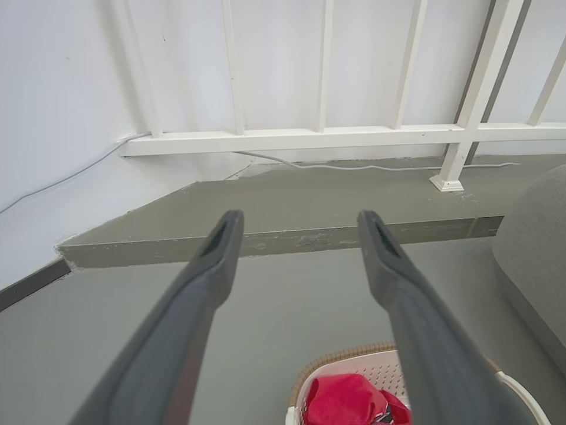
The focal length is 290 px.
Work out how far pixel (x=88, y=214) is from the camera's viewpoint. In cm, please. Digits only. 66.9
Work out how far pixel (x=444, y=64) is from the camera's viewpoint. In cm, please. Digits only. 84.4
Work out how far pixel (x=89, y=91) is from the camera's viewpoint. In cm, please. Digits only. 56.0
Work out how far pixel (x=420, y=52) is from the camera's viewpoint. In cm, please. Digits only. 81.1
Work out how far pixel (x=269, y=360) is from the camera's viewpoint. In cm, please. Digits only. 52.3
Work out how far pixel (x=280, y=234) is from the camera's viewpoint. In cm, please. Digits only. 68.7
